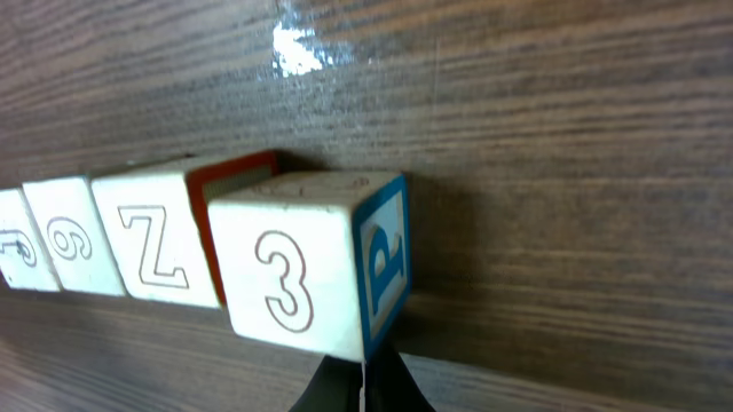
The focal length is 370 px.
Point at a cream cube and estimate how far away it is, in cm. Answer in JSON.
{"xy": [60, 196], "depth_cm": 8.7}
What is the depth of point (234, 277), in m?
0.070
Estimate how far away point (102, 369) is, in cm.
16.7
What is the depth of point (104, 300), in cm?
14.9
